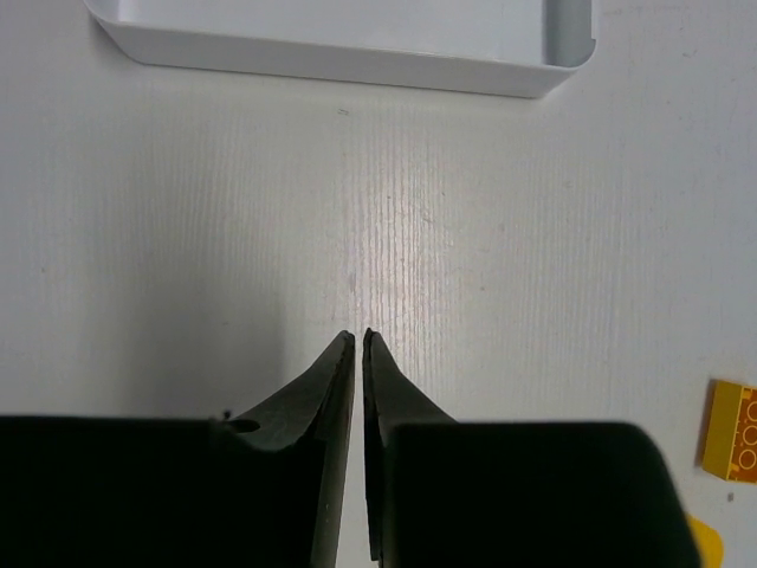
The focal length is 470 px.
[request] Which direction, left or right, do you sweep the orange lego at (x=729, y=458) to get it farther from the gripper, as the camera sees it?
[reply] right
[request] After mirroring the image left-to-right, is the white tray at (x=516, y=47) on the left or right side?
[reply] left
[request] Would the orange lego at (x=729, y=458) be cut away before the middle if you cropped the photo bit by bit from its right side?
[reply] yes
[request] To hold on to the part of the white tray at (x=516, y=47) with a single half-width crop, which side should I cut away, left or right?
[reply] left
